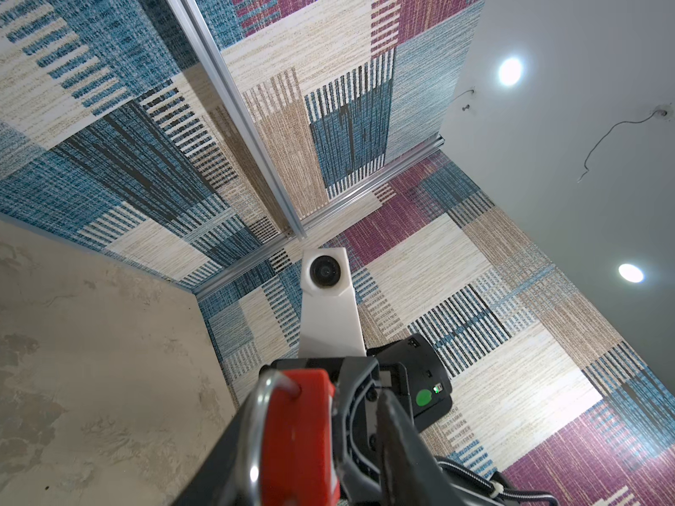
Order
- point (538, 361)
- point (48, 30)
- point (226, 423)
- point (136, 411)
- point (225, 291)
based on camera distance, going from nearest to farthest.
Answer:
point (48, 30)
point (136, 411)
point (226, 423)
point (538, 361)
point (225, 291)

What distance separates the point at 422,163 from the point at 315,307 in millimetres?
897

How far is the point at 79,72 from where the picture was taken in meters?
0.348

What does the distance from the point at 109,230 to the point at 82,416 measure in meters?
0.337

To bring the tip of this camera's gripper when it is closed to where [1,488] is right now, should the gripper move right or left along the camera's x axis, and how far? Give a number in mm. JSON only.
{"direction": "left", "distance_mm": 314}

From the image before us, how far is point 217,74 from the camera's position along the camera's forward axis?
39.5 centimetres

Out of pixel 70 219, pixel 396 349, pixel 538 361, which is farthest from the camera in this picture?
pixel 538 361

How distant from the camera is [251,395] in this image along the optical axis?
0.085 m

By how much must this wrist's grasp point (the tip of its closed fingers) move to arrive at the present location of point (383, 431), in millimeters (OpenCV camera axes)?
(19, 1, -9)

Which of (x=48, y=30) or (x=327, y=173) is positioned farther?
(x=327, y=173)

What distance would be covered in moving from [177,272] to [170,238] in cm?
14.9

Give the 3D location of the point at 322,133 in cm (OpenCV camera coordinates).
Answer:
(-3.9, -26.5, 66.3)

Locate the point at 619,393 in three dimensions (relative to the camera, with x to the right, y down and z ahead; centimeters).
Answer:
(66.5, 31.0, 72.0)

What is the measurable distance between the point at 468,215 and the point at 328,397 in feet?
2.997

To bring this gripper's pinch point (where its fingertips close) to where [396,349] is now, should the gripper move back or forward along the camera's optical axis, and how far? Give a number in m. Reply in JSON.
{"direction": "forward", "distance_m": 0.178}

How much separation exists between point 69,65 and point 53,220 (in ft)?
0.882

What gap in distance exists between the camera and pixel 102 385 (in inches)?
16.18

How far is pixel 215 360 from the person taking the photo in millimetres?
771

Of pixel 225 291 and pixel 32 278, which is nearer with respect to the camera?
pixel 32 278

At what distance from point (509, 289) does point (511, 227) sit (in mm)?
179

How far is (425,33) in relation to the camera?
1.927 feet

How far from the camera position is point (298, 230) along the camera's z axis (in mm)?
859

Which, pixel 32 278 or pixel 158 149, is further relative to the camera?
pixel 158 149

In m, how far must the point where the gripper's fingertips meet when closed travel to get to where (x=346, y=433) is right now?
0.030

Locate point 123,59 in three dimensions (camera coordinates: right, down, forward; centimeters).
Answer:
(-29.2, -24.7, 36.4)

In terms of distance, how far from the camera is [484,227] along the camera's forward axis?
34.60 inches

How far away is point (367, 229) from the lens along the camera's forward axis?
36.41 inches
